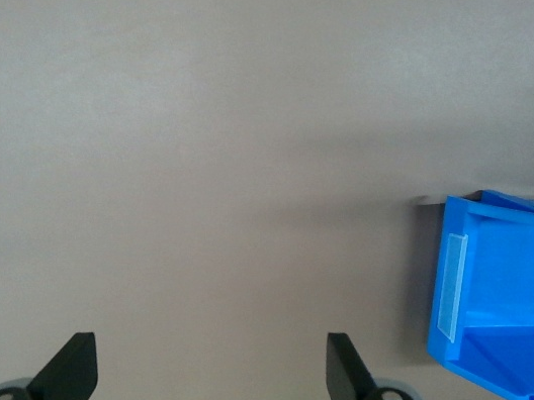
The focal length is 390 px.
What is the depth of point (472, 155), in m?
0.550
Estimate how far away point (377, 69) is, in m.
0.524
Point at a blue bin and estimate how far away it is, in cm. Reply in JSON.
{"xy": [493, 328], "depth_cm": 61.7}
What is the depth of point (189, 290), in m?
0.609
